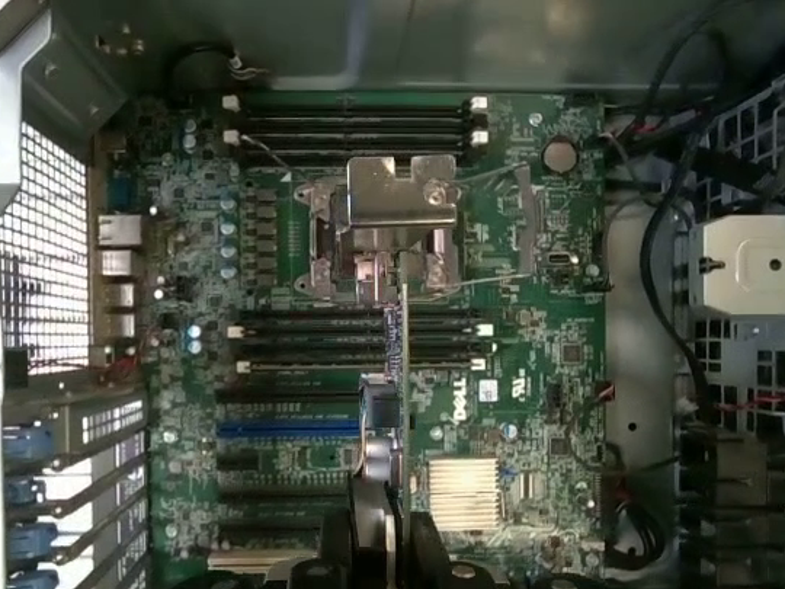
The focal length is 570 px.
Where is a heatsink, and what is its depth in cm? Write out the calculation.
Position in the image: (467, 496)
Opposite edges: (463, 457), (463, 533)
Apparent size = 533 - 457 = 76 px
True size ≈ 4.7 cm
Depth = focal length * true size / apparent size = 570 * 4.7 / 76 = 35.2 cm
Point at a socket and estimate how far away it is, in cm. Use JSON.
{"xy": [438, 262], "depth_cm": 34.5}
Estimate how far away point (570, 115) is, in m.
0.349
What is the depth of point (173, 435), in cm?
35.2
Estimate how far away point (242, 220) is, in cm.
34.9
